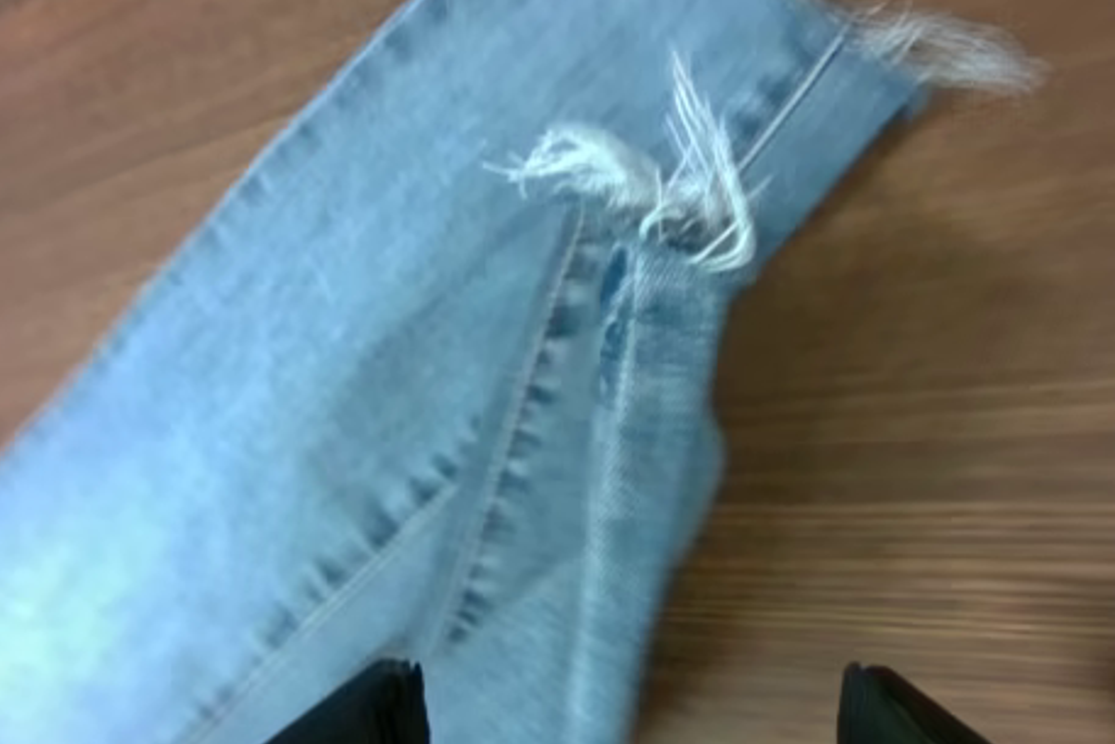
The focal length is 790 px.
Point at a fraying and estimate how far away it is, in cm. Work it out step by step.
Position in the image: (950, 50)
Edge pixels: (856, 29), (1043, 75)
Apparent size = √((1043 − 856)² + (75 − 29)²) = 193 px
Actual size ≈ 4.3 cm
Depth = focal length × actual size / apparent size = 790 × 4.3 / 193 = 17.6 cm
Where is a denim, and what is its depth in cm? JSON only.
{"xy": [364, 462], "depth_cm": 24.0}
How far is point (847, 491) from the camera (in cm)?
18.0
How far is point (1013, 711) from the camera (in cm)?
16.3
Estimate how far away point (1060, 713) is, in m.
0.159
